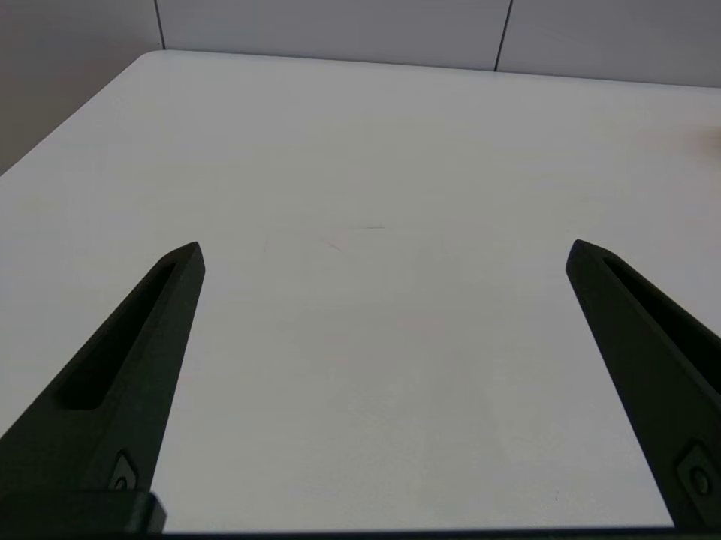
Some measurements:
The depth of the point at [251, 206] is 13.8 in.
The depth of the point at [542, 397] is 9.3 in.
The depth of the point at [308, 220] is 13.5 in.
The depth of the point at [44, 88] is 24.7 in.
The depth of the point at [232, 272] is 11.6 in.
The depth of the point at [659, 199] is 15.5 in.
